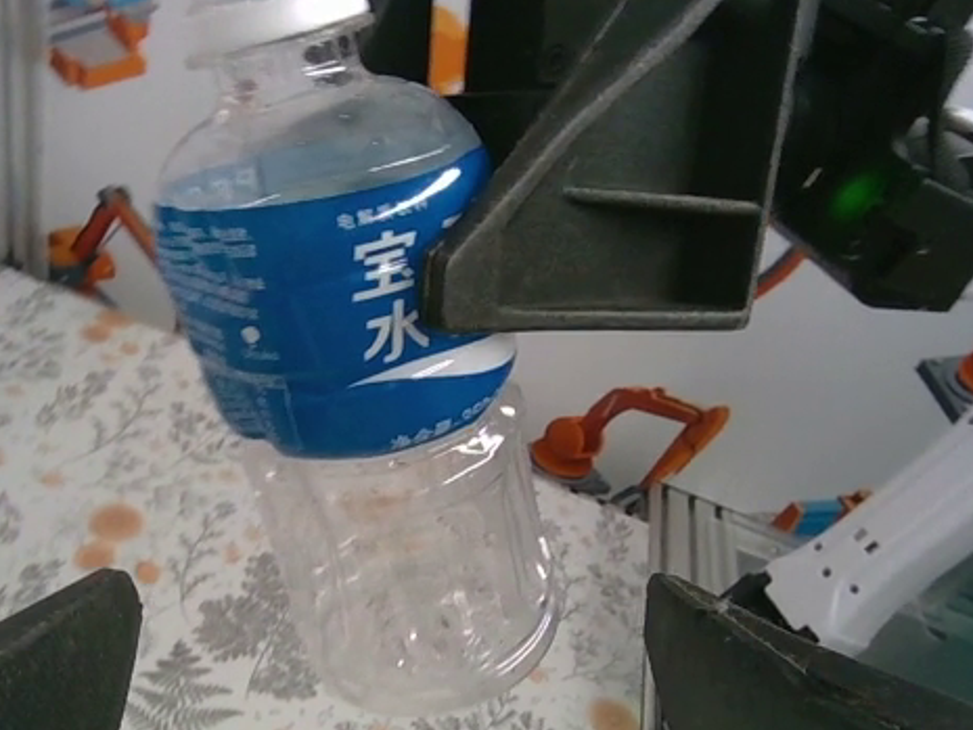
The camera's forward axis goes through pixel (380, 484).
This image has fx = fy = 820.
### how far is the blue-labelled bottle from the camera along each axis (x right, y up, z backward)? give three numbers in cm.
(-1.1, 4.5, -12.8)

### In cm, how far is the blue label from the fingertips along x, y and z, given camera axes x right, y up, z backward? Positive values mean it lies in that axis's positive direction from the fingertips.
(-1.5, 4.9, 1.6)

